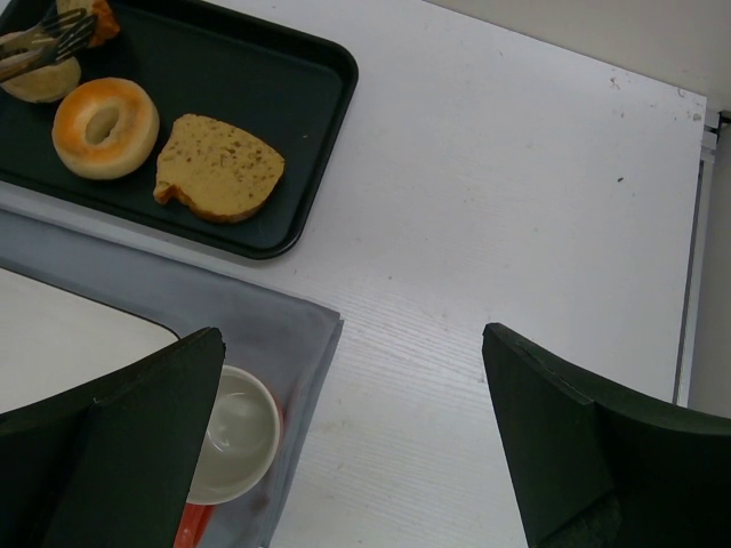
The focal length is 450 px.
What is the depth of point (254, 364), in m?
0.381
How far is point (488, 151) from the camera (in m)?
0.458
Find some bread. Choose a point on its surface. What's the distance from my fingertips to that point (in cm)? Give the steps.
Where the fingertips would meet: at (351, 335), depth ≈ 14.9 cm
Bread: at (219, 170), depth ≈ 40.4 cm
Forward = object depth − fingertip depth = 40.4 − 14.9 = 25.5 cm
Right of the fingertips ≈ -12.8 cm
Down from the fingertips ≈ -11.5 cm
Distance = √(forward² + right² + down²) = √(25.5² + (-12.8)² + (-11.5)²) = 30.8 cm
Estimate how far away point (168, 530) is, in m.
0.110
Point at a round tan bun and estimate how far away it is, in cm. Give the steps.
Pixel: (107, 120)
Opposite edges: (67, 167), (143, 91)
Apparent size = √((143 − 67)² + (167 − 91)²) = 107 px
Real size ≈ 9.4 cm
Depth = focal length × real size ÷ apparent size = 450 × 9.4 ÷ 107 = 39.5 cm
